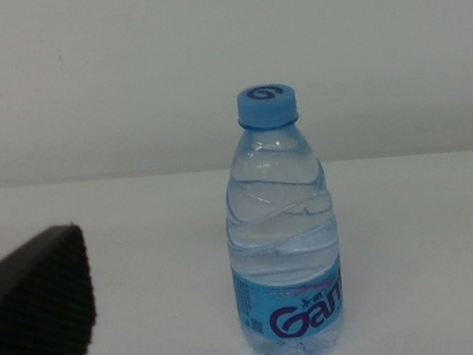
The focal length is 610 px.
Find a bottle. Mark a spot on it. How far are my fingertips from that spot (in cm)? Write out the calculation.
Where the fingertips would meet: pixel (322, 279), depth: about 11.9 cm
Bottle: pixel (283, 240), depth: about 32.3 cm
Forward = object depth - fingertip depth = 32.3 - 11.9 = 20.4 cm
Right of the fingertips: about -0.7 cm
Down from the fingertips: about 3.5 cm
Distance = sqrt(forward^2 + right^2 + down^2) = sqrt(20.4^2 + (-0.7)^2 + 3.5^2) = 20.7 cm
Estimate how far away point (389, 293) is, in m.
0.414
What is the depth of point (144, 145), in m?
0.646
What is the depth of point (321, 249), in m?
0.332
